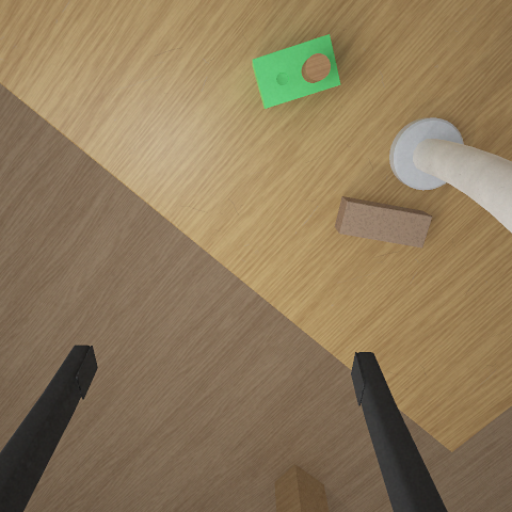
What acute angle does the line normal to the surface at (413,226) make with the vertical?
0°
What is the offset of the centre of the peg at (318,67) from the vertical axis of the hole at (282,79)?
34 mm
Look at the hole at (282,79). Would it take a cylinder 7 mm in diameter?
Yes
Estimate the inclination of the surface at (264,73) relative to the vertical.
89°
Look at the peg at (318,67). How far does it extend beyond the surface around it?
39 mm
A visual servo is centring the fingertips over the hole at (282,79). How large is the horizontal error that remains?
129 mm
